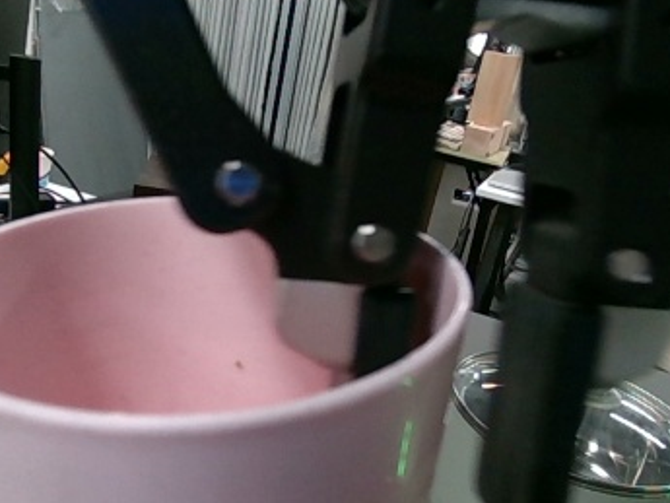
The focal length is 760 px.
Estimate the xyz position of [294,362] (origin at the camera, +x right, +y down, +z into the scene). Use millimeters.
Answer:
(-8, 20, 134)

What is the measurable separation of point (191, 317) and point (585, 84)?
0.248 ft

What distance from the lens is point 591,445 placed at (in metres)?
0.66

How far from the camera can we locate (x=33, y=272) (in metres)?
0.12

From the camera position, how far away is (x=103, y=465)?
72 mm

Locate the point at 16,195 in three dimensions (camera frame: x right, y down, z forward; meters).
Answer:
(-0.449, -0.080, 1.030)

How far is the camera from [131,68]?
0.318ft

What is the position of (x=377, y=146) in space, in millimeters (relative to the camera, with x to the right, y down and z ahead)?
(5, -14, 103)

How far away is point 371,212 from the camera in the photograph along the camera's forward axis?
105mm

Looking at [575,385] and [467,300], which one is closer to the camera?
[467,300]

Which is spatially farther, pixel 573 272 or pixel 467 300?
pixel 573 272

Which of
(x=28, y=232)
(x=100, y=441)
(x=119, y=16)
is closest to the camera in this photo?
(x=100, y=441)

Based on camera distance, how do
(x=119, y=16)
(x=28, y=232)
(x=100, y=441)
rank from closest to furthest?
1. (x=100, y=441)
2. (x=119, y=16)
3. (x=28, y=232)

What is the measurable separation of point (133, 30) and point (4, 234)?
4.0cm

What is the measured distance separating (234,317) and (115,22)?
0.06 m

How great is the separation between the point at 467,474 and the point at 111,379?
1.959ft

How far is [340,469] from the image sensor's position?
8.0cm

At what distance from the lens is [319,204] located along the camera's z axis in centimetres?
10.7

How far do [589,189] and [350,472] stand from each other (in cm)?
6.2

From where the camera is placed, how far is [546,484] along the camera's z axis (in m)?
0.13

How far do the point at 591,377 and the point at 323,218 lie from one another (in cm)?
5.3

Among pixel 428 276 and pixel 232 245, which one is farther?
pixel 232 245

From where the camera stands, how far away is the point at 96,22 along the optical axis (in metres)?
0.10
